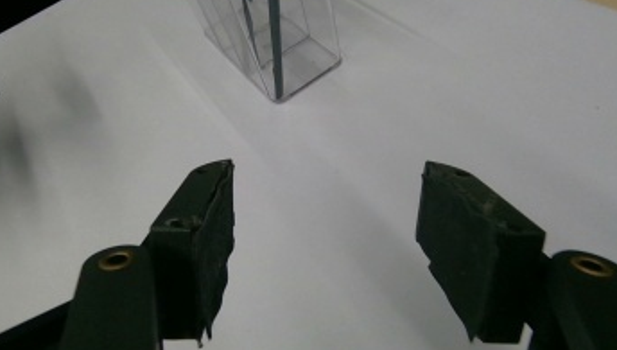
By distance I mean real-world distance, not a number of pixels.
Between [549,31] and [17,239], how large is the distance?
0.380 m

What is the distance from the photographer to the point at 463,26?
0.273 m

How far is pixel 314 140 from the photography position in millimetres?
245

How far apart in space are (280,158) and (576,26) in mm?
206

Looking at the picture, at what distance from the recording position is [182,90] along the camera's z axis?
0.989 feet

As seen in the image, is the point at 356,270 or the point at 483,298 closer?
the point at 483,298

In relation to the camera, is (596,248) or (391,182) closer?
(596,248)

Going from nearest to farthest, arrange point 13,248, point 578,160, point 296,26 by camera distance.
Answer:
point 578,160 < point 296,26 < point 13,248

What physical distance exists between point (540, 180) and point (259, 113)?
17.1cm

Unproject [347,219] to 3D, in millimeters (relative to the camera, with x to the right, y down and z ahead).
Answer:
(20, 24, 212)

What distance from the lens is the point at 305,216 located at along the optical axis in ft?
0.715

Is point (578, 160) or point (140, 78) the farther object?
point (140, 78)

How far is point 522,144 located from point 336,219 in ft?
0.353

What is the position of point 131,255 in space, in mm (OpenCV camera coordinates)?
(-31, 14, 67)

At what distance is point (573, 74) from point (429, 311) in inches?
6.47

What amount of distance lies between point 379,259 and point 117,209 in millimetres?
171

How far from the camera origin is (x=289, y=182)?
0.232 metres

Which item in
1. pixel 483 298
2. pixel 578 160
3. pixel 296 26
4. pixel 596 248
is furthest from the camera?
pixel 296 26

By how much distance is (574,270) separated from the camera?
0.218 feet

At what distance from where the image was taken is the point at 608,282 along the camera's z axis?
0.211ft

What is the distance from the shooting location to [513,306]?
7.4 cm

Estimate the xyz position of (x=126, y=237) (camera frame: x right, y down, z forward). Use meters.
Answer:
(-0.113, 0.039, 0.237)

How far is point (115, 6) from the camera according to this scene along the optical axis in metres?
0.401
